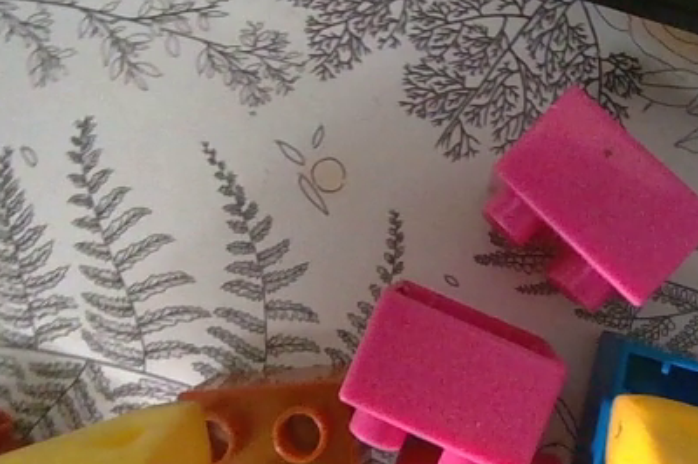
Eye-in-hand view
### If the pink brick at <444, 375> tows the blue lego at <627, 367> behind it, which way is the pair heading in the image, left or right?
Left

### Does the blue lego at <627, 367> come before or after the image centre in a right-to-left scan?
Before

